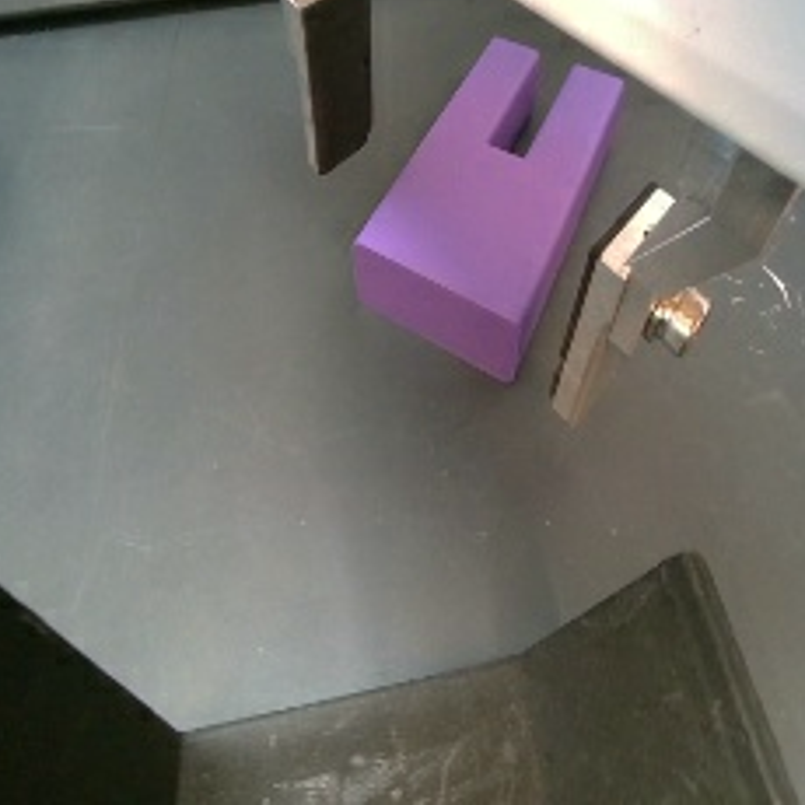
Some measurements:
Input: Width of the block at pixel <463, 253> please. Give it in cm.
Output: 5.2 cm
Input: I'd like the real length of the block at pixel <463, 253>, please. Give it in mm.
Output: 100 mm
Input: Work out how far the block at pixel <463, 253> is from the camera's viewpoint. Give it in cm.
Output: 15.4 cm
